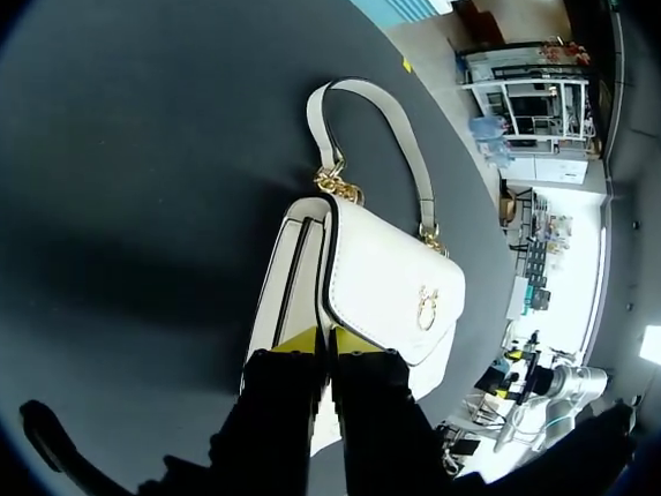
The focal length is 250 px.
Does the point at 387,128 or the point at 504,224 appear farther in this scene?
the point at 504,224

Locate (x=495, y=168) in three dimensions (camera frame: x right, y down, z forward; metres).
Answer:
(3.011, -1.415, 3.537)

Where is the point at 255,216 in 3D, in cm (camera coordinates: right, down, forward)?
(-4.2, -1.8, 13.2)

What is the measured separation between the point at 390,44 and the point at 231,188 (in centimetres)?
23.3

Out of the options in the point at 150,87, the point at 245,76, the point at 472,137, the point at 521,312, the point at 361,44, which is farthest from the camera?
the point at 472,137

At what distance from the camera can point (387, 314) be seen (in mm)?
123

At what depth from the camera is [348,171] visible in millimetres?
171

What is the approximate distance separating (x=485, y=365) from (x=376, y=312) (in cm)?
126.2

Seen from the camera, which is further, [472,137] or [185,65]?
[472,137]

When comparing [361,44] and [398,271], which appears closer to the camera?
[398,271]

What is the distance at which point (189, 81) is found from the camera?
0.091 m

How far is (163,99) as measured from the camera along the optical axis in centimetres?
8.5

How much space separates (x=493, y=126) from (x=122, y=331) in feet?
11.808

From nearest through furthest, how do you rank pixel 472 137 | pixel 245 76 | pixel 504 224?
pixel 245 76, pixel 472 137, pixel 504 224

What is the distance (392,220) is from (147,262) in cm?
19.3

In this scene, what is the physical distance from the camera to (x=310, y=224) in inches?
4.58

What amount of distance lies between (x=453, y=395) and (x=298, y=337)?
73.2 cm

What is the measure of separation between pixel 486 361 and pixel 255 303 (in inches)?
50.61

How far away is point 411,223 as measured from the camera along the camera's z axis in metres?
0.237

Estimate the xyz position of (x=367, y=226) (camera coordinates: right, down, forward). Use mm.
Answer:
(17, -10, 114)

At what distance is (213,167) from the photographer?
0.112m

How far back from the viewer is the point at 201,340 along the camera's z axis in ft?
0.385

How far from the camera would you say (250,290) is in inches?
5.33
